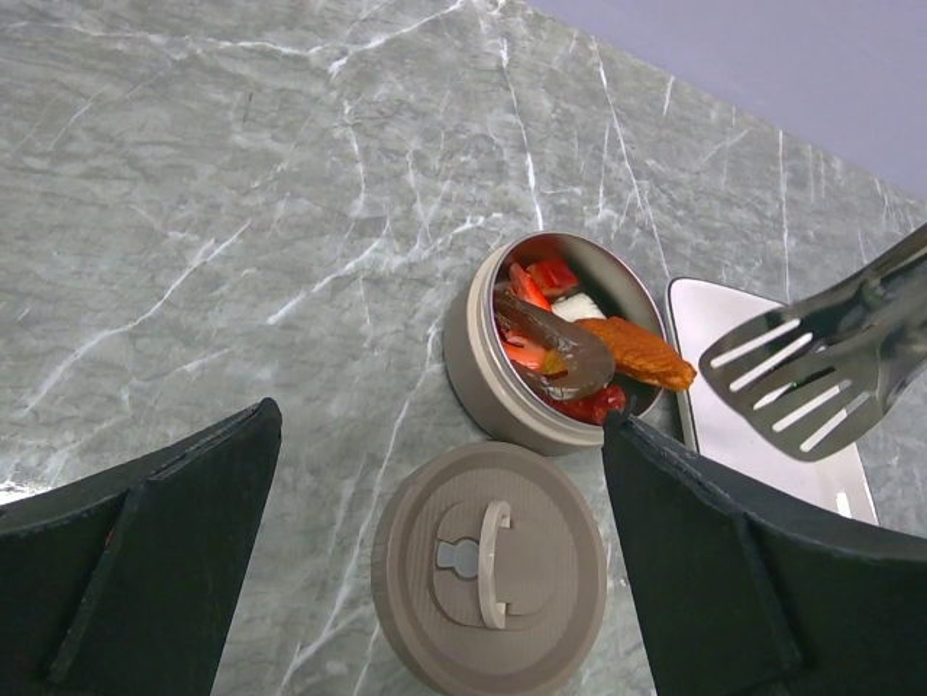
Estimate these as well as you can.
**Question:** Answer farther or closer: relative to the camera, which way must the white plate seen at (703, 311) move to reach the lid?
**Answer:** Closer

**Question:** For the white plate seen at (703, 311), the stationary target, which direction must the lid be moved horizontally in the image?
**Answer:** Right

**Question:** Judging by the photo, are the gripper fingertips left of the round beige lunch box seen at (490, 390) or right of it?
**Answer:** Left

